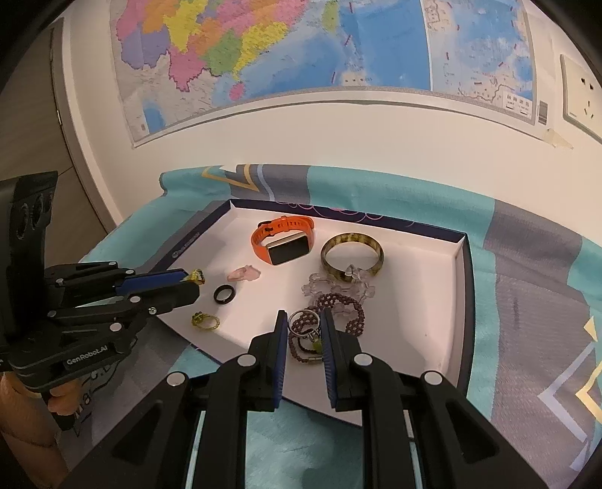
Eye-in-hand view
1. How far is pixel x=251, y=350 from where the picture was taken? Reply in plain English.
Relative to the camera, pixel x=251, y=350 sits at a depth of 8.8 centimeters.
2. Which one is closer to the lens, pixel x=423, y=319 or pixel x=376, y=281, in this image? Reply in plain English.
Of the two, pixel x=423, y=319 and pixel x=376, y=281, the one nearest the camera is pixel x=423, y=319.
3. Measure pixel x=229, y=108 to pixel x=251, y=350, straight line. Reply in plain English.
The segment joining pixel x=229, y=108 and pixel x=251, y=350 has a length of 37.7 centimeters.
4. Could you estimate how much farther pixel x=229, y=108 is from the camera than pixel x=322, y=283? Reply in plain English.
The range offset of pixel x=229, y=108 beyond pixel x=322, y=283 is 10.4 centimeters.
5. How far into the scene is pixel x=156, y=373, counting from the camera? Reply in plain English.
Along the camera's viewing axis, pixel x=156, y=373 is 16.0 centimeters out.
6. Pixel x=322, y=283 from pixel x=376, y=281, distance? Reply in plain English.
The estimated distance from pixel x=376, y=281 to pixel x=322, y=283 is 4.9 centimeters.
